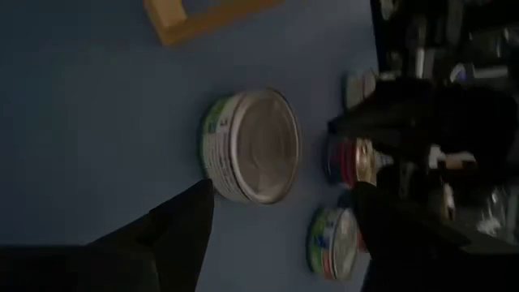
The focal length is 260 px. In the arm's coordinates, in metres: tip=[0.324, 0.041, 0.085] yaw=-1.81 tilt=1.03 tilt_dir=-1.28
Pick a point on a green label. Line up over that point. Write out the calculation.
Green label: at (214, 118)
Where the gripper would land: (155, 187)
Gap right in the image ~ 0.032 m
Gap up in the image ~ 0.046 m
Image right, in the arm's axes = (cos(yaw), sin(yaw)) = (cos(-1.81), sin(-1.81)) = (-0.237, -0.972)
Image up, in the arm's axes = (-sin(yaw), cos(yaw)) = (0.972, -0.237)
Move = gap right * image right + gap up * image up = 0.032 * (-0.237, -0.972) + 0.046 * (0.972, -0.237) = (0.037, -0.042) m
Goal = tip + move = (0.324, 0.041) + (0.037, -0.042) = (0.361, -0.001) m
Distance to move = sqrt(0.037**2 + (-0.042)**2) = 0.056 m
Lined up before the move (within 0.02 m)? 0.056 >= 0.02, so no
